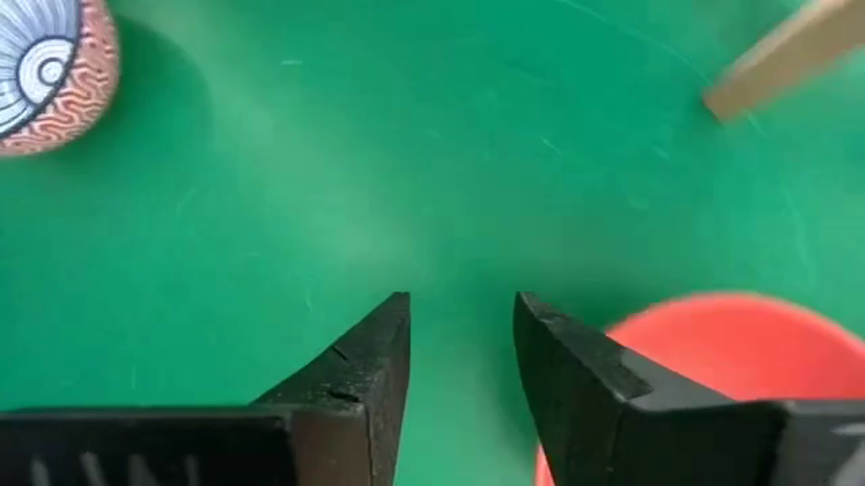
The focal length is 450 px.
**Question:** If the robot turns its camera a little to the right, does the red bowl at (754, 346) move toward the middle of the view?
**Answer:** yes

**Question:** If the robot shifts sideways to the camera's right, does it go away from or toward the red bowl at (754, 346)?
**Answer:** toward

